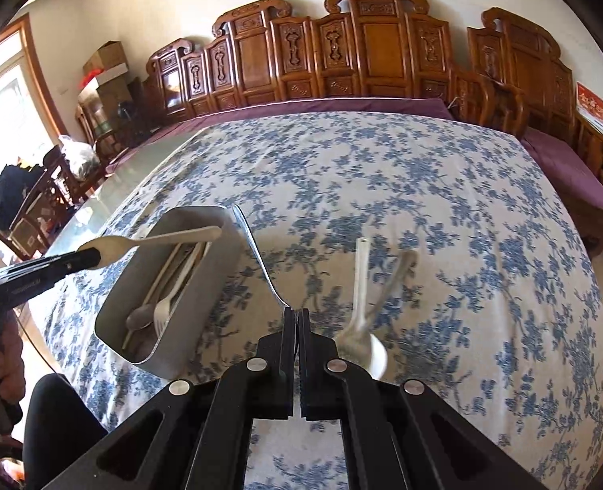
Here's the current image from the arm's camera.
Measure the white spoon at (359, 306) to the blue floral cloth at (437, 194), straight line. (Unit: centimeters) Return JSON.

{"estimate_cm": 21.6}

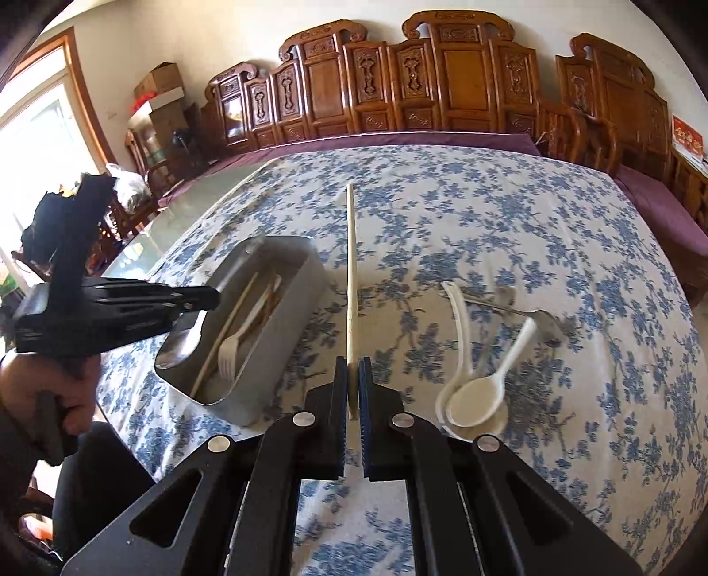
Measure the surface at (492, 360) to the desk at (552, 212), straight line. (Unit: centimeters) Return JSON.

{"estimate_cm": 29.7}

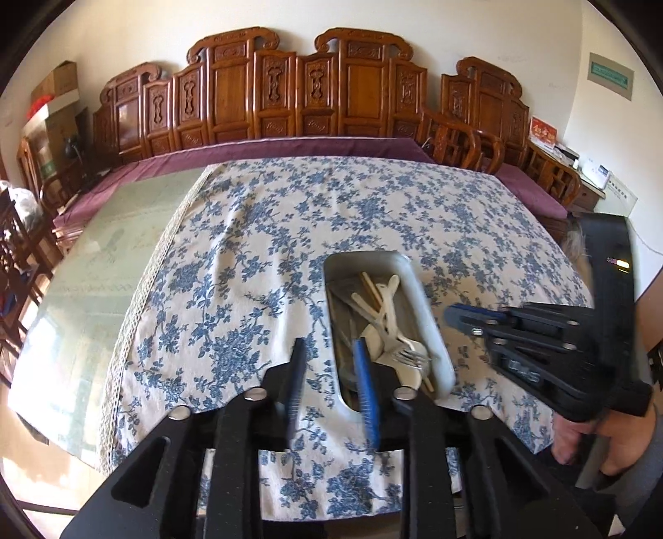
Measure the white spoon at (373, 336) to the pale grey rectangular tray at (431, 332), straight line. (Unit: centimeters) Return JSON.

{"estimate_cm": 6.9}

